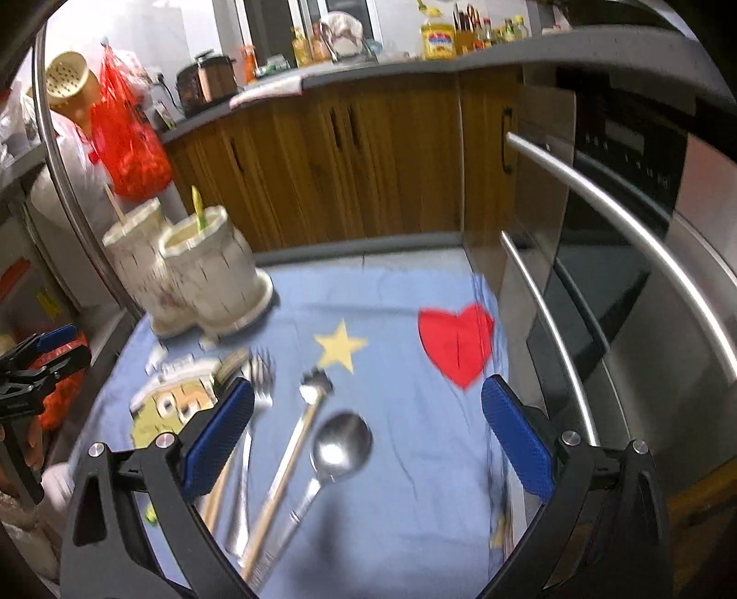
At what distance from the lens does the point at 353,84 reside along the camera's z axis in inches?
29.32

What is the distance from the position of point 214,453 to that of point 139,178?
107.6 cm

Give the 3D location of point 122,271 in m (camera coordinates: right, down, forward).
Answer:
(-0.261, -0.033, 0.221)

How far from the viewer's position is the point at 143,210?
0.253m

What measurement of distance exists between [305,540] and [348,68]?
3.528 ft

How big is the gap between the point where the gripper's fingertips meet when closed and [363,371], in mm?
106

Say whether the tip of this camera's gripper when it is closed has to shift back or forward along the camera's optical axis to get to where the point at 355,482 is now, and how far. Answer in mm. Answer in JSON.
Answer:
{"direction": "forward", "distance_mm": 35}

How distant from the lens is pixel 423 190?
101.7 centimetres

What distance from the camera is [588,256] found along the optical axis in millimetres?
295

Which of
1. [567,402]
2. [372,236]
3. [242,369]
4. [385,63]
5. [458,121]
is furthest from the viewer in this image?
[372,236]

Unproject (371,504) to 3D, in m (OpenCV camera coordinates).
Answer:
(0.004, 0.132, 0.151)

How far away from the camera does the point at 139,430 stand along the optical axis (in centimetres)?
20.6

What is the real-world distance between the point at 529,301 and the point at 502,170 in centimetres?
30.9

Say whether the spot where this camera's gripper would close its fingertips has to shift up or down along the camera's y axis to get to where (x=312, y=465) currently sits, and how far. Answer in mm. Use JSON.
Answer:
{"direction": "down", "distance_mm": 81}

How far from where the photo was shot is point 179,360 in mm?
274

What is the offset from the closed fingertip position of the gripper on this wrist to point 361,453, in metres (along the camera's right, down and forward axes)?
(-0.003, 0.068, 0.047)

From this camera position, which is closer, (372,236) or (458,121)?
(458,121)

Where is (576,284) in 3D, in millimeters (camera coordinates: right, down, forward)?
(317, -26, 338)

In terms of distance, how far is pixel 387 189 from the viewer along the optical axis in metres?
1.025

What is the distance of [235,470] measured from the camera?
17.8cm

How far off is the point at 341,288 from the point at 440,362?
137 millimetres

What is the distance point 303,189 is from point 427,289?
0.915 metres

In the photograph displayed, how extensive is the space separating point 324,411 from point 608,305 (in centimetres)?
35.6

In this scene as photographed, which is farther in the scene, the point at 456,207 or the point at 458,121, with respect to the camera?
the point at 456,207

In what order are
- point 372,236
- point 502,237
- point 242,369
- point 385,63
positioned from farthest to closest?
point 372,236 → point 385,63 → point 502,237 → point 242,369

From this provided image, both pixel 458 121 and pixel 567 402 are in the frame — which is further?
pixel 458 121

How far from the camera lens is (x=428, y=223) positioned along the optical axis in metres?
1.121
